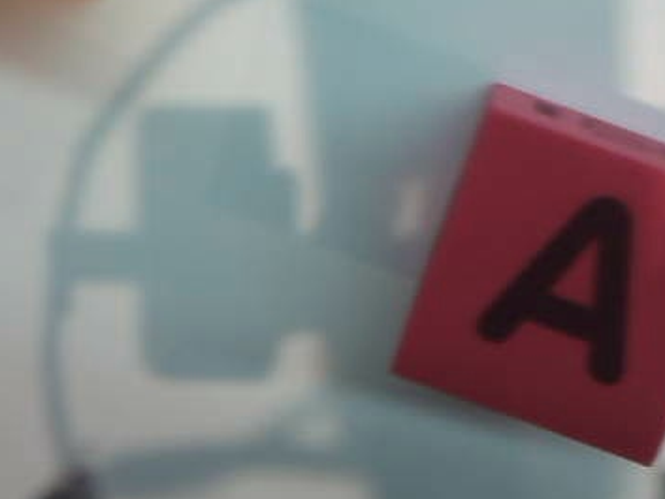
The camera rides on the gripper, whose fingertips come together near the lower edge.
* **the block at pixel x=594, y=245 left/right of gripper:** right
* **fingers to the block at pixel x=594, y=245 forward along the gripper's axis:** 57 mm
